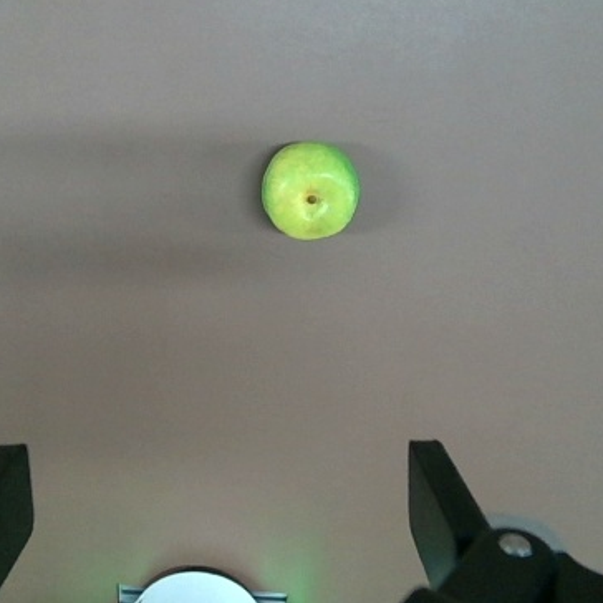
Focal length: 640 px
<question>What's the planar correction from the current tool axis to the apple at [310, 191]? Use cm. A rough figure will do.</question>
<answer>right: 5 centimetres, then up: 4 centimetres</answer>
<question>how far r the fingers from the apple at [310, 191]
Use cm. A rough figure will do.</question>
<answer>about 37 centimetres</answer>
